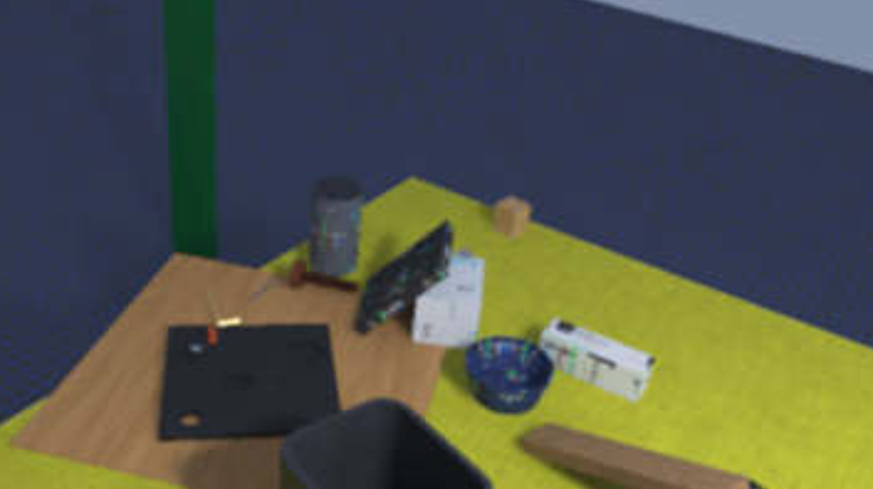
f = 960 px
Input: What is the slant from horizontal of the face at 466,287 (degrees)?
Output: About 0 degrees
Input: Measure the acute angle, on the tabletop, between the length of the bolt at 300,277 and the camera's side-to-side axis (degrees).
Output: About 14 degrees
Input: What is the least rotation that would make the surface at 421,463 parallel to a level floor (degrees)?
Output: About 90 degrees
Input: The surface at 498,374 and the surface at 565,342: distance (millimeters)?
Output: About 88mm
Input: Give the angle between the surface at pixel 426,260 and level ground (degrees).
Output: About 47 degrees
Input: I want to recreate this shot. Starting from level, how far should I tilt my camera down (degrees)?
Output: About 30 degrees
